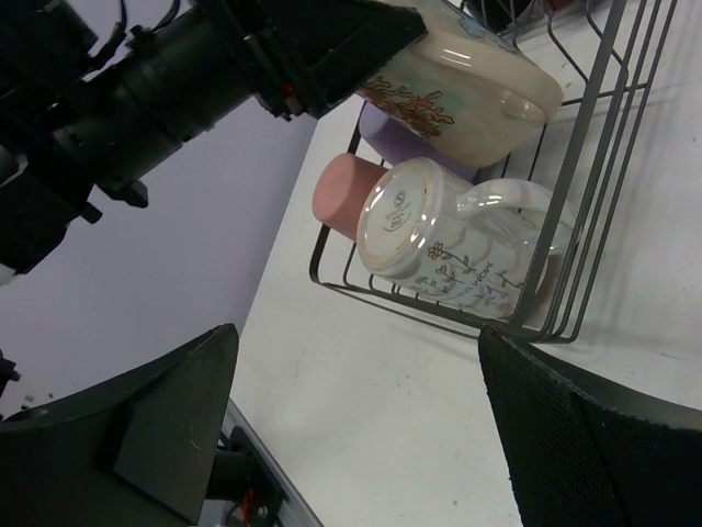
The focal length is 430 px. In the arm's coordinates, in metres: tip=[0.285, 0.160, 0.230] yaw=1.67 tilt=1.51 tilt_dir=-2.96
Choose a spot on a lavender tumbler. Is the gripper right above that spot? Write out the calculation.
Lavender tumbler: pixel (388, 136)
Where the gripper would land: (645, 419)
Error right in the image ≈ -0.073 m
Error up in the image ≈ 0.235 m
Image right, in the arm's axes = (cos(yaw), sin(yaw)) = (cos(1.67), sin(1.67)) = (-0.099, 0.995)
Image up, in the arm's axes = (-sin(yaw), cos(yaw)) = (-0.995, -0.099)
Move = error right * image right + error up * image up = -0.073 * (-0.099, 0.995) + 0.235 * (-0.995, -0.099) = (-0.227, -0.096) m
Goal = tip + move = (0.285, 0.160) + (-0.227, -0.096) = (0.058, 0.064) m
Length of the move = sqrt((-0.227)^2 + (-0.096)^2) = 0.246 m
Lined up (within 0.02 m)? 0.246 >= 0.02, so no
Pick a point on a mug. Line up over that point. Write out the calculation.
Mug: pixel (462, 87)
Where the gripper would land: (645, 419)
Error right in the image ≈ 0.019 m (as if seen from straight overhead; perspective puts the point's pixel left of the landing spot)
Error up in the image ≈ 0.175 m
Image right, in the arm's axes = (cos(yaw), sin(yaw)) = (cos(1.67), sin(1.67)) = (-0.099, 0.995)
Image up, in the arm's axes = (-sin(yaw), cos(yaw)) = (-0.995, -0.099)
Move = error right * image right + error up * image up = 0.019 * (-0.099, 0.995) + 0.175 * (-0.995, -0.099) = (-0.176, 0.002) m
Goal = tip + move = (0.285, 0.160) + (-0.176, 0.002) = (0.109, 0.162) m
Length of the move = sqrt((-0.176)^2 + 0.002^2) = 0.176 m
Already lined up (within 0.02 m)? 0.176 >= 0.02, so no
